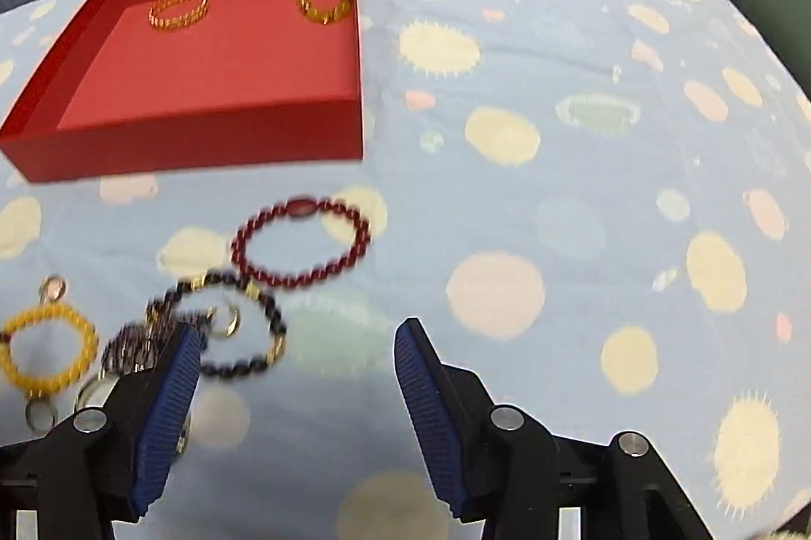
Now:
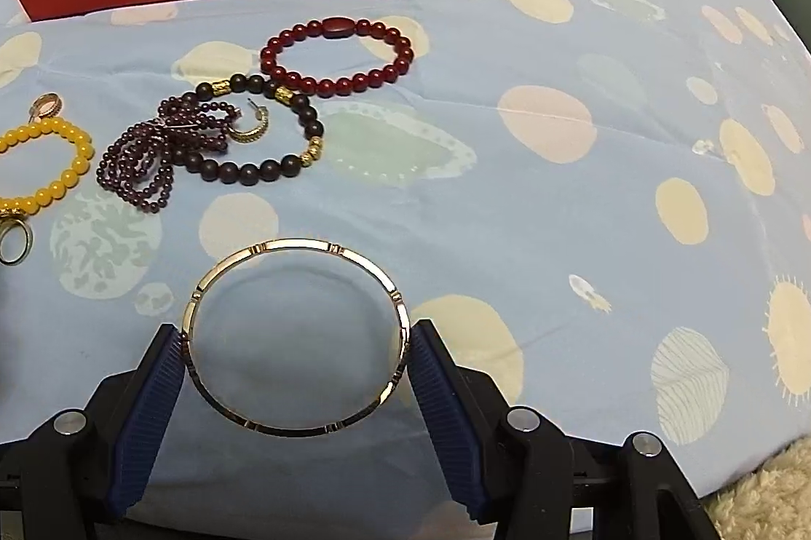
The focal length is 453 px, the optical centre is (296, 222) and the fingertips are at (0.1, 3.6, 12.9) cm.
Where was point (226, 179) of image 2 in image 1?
[207, 376]
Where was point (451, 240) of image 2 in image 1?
[394, 427]
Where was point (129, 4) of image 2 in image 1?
[114, 173]
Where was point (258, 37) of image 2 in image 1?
[229, 224]
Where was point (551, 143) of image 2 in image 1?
[498, 319]
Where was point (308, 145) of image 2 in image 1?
[273, 343]
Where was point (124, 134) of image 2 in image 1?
[120, 331]
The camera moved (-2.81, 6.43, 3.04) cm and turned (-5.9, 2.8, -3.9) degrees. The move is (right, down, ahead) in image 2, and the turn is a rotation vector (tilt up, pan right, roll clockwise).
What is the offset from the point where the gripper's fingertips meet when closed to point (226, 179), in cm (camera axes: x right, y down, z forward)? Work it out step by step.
Match in image 1: (207, 376)
Lens distortion: too large to triangulate
Depth ≈ 17.0 cm
Right of the camera = (x - centre x) * depth / focal length = (226 - 296) * 17.0 / 453 = -2.6 cm
Down from the camera = (y - centre y) * depth / focal length = (179 - 222) * 17.0 / 453 = -1.6 cm
Offset = (right, down, depth) - fingertips = (-2.6, -1.6, 17.0) - (0.1, 3.6, 12.9) = (-2.7, -5.2, 4.1) cm
Between the fingers? no
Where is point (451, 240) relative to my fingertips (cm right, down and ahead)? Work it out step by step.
Match in image 1: (394, 427)
Lens distortion: too large to triangulate
Depth ≈ 15.4 cm
Right of the camera ≈ 5.5 cm
Down from the camera ≈ 0.7 cm
Offset = (right, down, depth) - fingertips = (5.5, 0.7, 15.4) - (0.1, 3.6, 12.9) = (5.4, -2.9, 2.5) cm
Between the fingers? no
